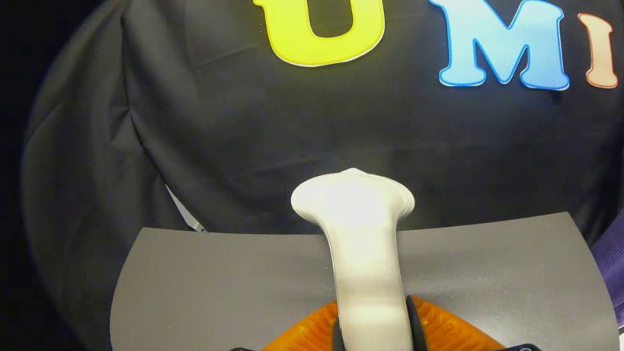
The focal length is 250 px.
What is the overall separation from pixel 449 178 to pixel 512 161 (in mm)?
201

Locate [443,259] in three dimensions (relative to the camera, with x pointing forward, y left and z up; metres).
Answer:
(0.168, -0.102, -0.077)

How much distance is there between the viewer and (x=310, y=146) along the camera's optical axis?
627 mm

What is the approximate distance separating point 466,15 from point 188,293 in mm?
726

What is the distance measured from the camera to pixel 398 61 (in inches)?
18.88

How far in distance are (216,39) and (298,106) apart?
0.302 m

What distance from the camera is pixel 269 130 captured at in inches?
24.13

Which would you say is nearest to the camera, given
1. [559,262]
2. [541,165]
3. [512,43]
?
[559,262]

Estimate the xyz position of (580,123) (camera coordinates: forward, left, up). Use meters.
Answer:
(0.379, -0.726, 0.203)

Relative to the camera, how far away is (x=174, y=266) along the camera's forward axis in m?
0.244

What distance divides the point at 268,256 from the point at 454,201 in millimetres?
638

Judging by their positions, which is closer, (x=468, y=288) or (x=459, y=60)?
(x=468, y=288)

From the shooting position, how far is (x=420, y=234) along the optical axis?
19.5 centimetres

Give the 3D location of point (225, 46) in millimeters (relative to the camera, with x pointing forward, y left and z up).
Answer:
(499, 232, 347)

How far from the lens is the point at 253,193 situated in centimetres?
73.0

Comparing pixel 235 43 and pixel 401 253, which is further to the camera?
pixel 235 43

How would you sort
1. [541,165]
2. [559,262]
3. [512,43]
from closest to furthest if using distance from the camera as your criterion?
[559,262] → [512,43] → [541,165]

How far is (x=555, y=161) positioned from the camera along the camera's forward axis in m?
0.477

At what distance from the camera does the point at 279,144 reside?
0.632 m

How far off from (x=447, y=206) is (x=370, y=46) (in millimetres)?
563

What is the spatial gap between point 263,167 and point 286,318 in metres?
0.542

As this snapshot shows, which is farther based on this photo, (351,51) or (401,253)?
(351,51)

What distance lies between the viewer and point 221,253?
0.792 feet
